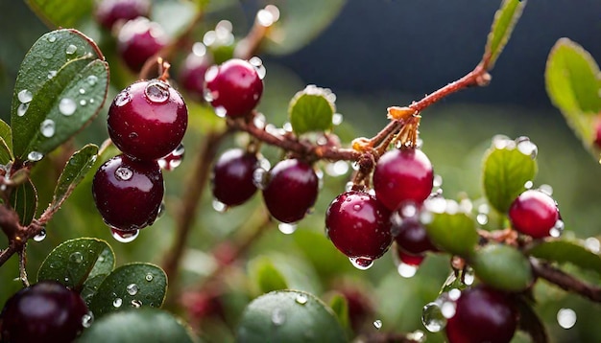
How long is the green leaf at column 57, row 92 in reality in cm? Number only.
=> 1.8
The cranberry at column 148, row 120 is how far from the camera in cm? Number only.
=> 13.2
Tell me how wide the green leaf at column 57, row 92 is. Measure in cm. Number only.
=> 1.1
At what distance from the camera does the green leaf at column 57, row 92 appear in cm? Number only.
=> 12.9
